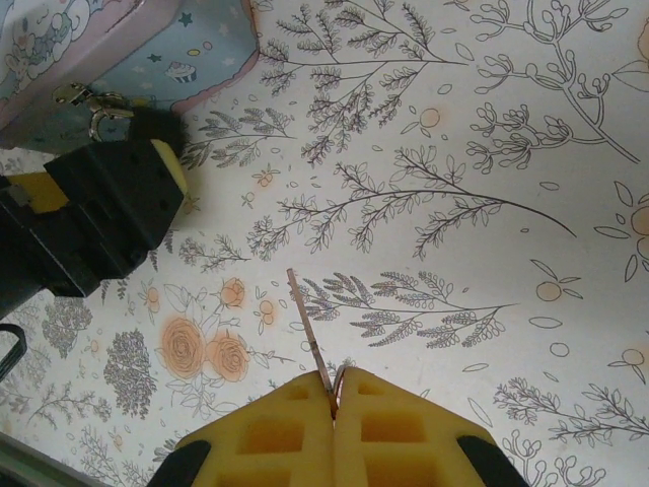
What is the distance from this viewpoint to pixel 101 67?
7.64 inches

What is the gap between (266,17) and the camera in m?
0.228

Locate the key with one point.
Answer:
[309, 329]

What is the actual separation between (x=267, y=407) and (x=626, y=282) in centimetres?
14.0

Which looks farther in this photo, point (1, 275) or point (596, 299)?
point (1, 275)

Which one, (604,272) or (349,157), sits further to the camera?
(349,157)

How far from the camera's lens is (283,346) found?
0.713ft

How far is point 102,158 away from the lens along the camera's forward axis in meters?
0.185

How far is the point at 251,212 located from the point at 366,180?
73 mm

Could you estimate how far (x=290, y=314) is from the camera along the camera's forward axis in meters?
0.215

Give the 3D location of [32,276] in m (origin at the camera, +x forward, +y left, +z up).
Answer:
(0.188, 0.141, -0.016)

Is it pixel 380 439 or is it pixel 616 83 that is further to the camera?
pixel 616 83

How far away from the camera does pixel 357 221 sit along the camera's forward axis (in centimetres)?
19.7

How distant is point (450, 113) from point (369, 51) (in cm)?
5.4

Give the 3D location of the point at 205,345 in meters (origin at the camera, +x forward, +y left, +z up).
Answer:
(0.246, 0.076, -0.064)

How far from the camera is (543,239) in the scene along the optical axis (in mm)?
157

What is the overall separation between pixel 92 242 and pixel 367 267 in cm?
13.2

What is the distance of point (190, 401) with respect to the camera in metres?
0.252
